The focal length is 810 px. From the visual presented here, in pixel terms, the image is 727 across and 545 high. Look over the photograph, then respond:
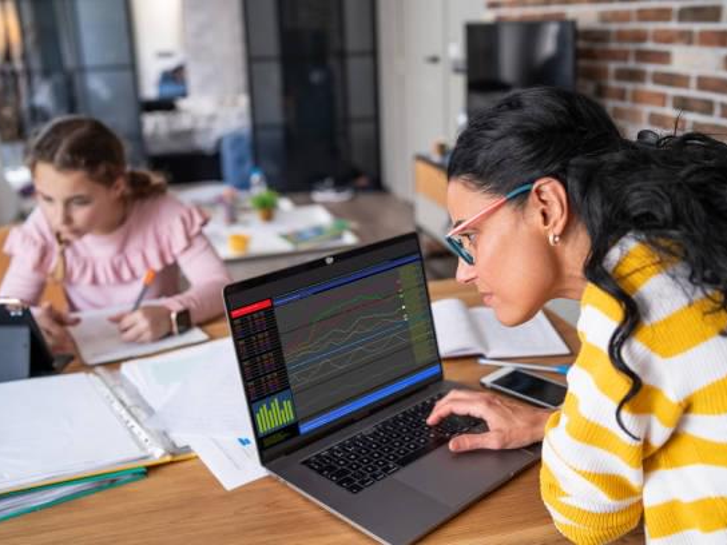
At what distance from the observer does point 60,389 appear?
1306 mm

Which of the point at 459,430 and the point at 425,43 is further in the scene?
the point at 425,43

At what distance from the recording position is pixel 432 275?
438cm

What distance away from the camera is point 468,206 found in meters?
0.97

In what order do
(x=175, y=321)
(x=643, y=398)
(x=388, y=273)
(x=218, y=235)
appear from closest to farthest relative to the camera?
(x=643, y=398) < (x=388, y=273) < (x=175, y=321) < (x=218, y=235)

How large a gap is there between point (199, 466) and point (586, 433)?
0.53 m

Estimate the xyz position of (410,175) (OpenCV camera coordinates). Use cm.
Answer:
(35, -72, 603)

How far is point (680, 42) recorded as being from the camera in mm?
2862

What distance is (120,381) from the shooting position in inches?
53.8

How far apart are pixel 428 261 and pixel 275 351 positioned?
3628 mm

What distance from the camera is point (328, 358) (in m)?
1.15

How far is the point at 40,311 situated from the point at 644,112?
2437mm

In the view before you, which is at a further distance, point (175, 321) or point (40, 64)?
point (40, 64)

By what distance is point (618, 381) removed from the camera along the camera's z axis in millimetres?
808

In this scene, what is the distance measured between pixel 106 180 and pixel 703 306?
4.69 ft

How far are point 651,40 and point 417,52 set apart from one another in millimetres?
2813

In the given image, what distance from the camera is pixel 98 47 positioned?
5.99m

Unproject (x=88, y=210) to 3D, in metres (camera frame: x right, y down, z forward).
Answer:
(-0.62, -0.14, 1.83)

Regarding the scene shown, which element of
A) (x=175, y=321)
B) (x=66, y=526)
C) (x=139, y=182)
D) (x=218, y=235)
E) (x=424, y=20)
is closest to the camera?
(x=66, y=526)

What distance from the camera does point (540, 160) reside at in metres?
0.92

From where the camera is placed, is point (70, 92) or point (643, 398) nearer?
point (643, 398)

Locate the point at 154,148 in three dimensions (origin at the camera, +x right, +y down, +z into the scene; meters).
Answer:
(-1.72, -1.02, 6.67)

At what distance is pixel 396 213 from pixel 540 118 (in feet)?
16.1
